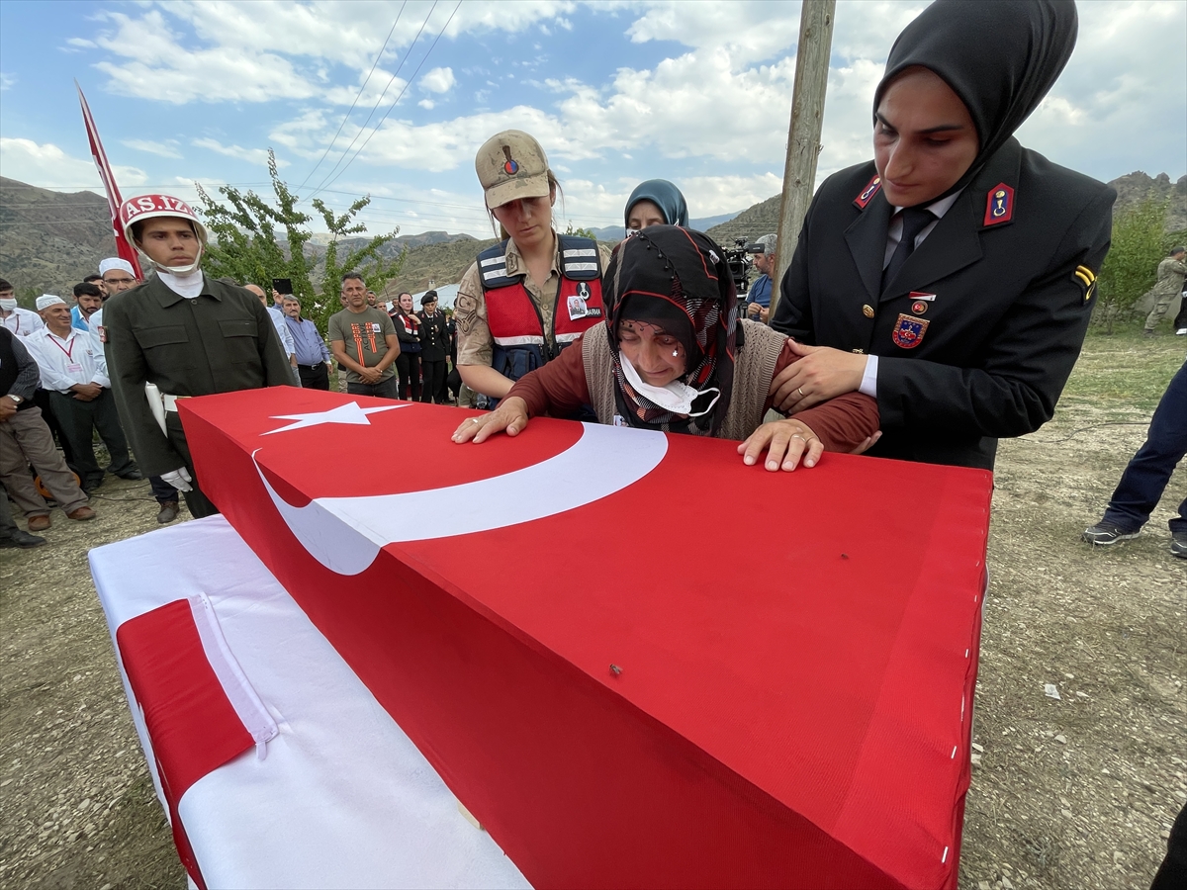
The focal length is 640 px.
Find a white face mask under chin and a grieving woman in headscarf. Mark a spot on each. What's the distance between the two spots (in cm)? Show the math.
White face mask under chin: pixel (669, 393), depth ≈ 106.8 cm
Grieving woman in headscarf: pixel (682, 361), depth ≈ 104.8 cm
Gap in the image plane ≈ 5.4 cm
Depth gap = 106.8 - 104.8 = 2.0 cm
Distance = √(gap in the image plane² + depth gap²) = √(5.4² + 2.0²) = 5.8 cm
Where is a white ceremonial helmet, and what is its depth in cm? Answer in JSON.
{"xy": [159, 210], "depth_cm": 179.3}
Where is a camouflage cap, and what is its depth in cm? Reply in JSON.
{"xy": [511, 167], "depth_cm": 151.9}
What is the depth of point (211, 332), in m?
2.005
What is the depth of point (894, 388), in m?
0.986
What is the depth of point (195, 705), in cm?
93.9
